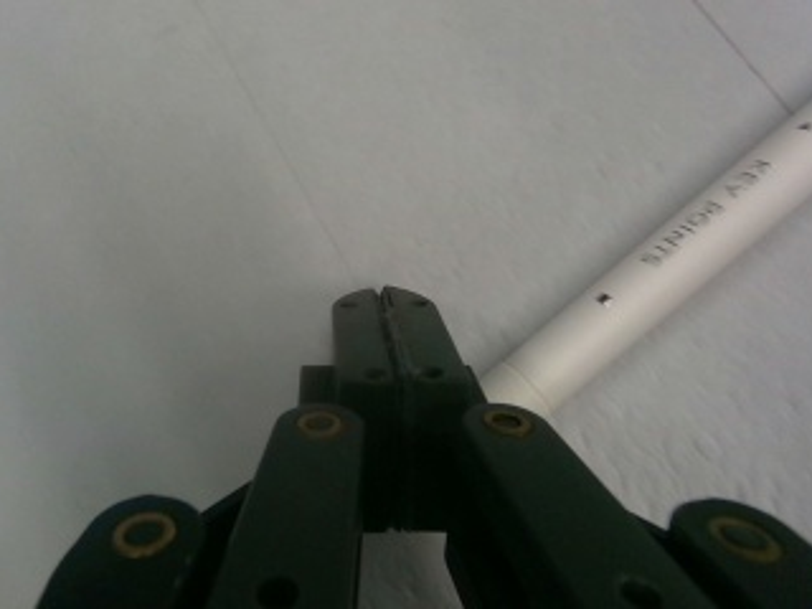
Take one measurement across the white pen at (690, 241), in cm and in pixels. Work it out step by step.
True size ≈ 1.3 cm
Endpoints: (671, 218), (716, 273)
Size in pixels = √((716 - 671)² + (273 - 218)²) = 71 px
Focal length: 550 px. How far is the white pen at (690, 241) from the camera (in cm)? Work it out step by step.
Depth = focal length · true size / size in pixels = 550 · 1.3 / 71 = 10.1 cm
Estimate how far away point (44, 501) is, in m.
0.122
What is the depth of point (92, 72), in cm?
13.7
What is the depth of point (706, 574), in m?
0.052
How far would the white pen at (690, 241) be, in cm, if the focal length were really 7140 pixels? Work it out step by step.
Depth = focal length · true size / size in pixels = 7140 · 1.3 / 71 = 130.7 cm
